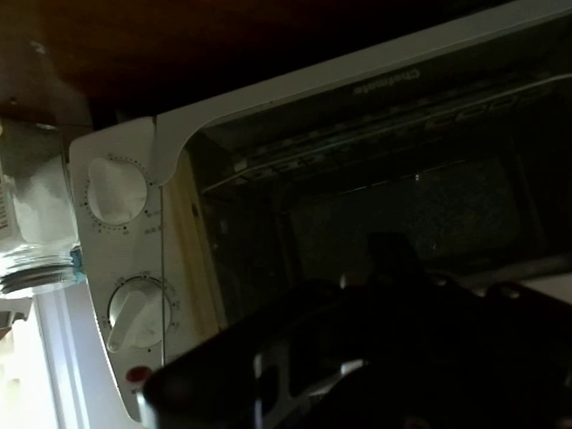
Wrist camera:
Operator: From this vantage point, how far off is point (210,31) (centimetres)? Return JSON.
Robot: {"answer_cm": 24.5}
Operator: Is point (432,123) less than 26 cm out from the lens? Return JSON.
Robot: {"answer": false}
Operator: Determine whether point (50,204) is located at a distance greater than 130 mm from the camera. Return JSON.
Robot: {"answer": true}
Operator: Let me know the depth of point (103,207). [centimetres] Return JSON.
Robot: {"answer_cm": 26.1}
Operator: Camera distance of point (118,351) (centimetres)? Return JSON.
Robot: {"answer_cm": 26.4}
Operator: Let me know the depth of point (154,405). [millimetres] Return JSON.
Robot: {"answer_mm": 80}
